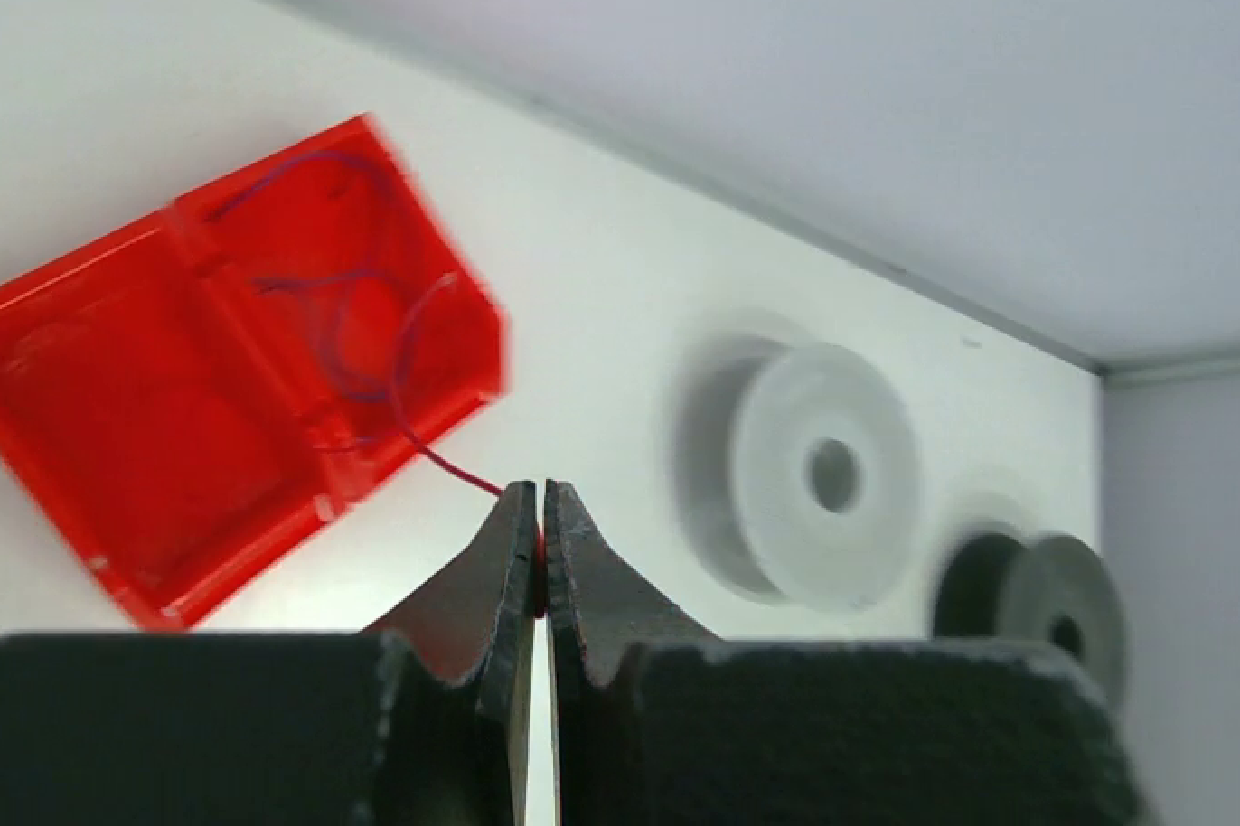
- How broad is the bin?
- Around 9.5 inches across.
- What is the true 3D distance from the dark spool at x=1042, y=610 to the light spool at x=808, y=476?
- roughly 11.7 inches
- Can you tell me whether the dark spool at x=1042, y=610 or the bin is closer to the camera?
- The bin is closer to the camera.
